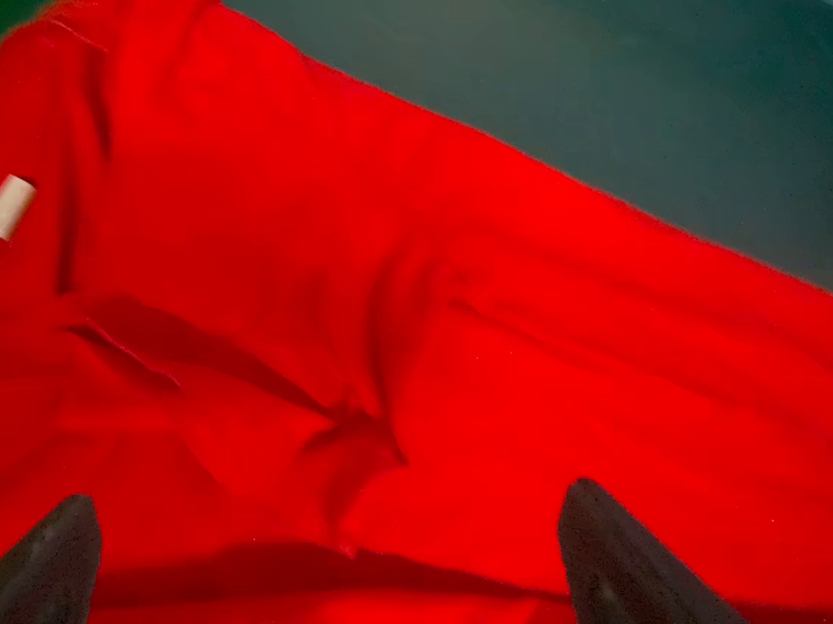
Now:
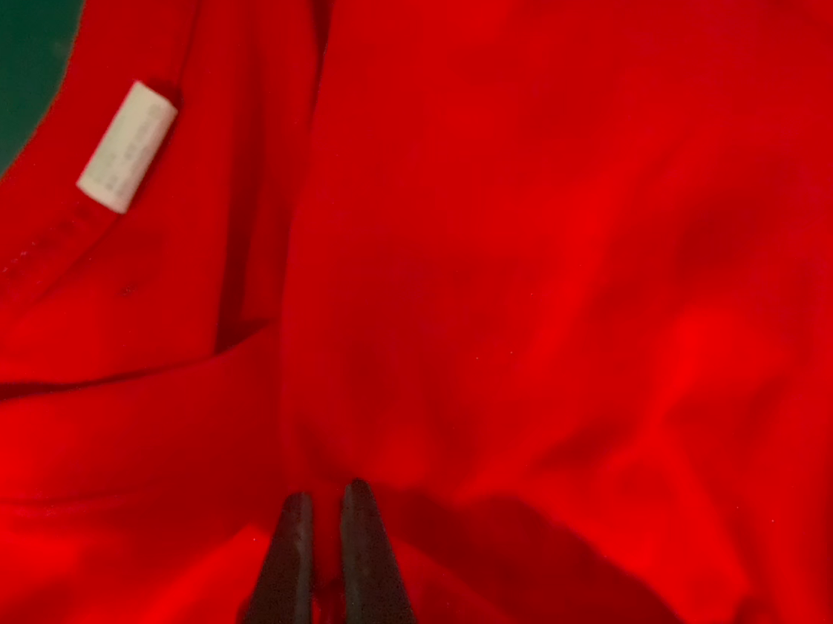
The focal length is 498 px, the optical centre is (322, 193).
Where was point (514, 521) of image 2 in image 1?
[220, 331]
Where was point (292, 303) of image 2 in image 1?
[90, 237]
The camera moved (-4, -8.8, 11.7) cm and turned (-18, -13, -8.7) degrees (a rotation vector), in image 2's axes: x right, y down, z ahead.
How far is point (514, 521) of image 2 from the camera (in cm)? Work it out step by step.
Same point in image 1: (220, 331)
Lens distortion: small, but non-square pixels can throw off triangulation
Estimated depth ≈ 11.3 cm
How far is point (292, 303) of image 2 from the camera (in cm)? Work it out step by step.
Same point in image 1: (90, 237)
Lens distortion: small
With the camera's turn undone = (90, 237) rotated by (18, 13, 8.7) degrees = (220, 55)
Shift in y = 55 − 303 = -248 px
Pixels from centre = 55 − 193 = -138 px
Depth = (focal length × move down − pixels from centre × move ahead) / shift = (498 × (-8.8) − (-138) × 11.7) / (-248) = (-4382.4 − (-1614.6)) / (-248) = -2767.8 / (-248) = 11.2 cm
